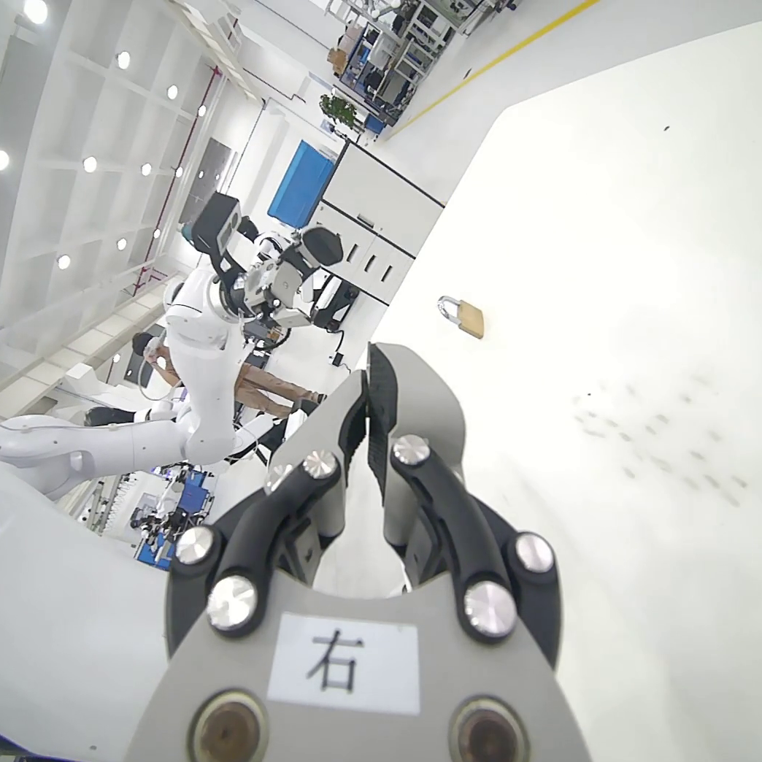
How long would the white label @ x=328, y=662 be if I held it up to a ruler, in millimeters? around 22 millimeters
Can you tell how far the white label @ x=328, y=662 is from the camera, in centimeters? around 5.1 centimeters
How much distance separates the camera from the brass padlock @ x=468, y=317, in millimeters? around 428 millimeters
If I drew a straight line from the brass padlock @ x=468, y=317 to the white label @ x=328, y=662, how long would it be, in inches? around 16.5 inches
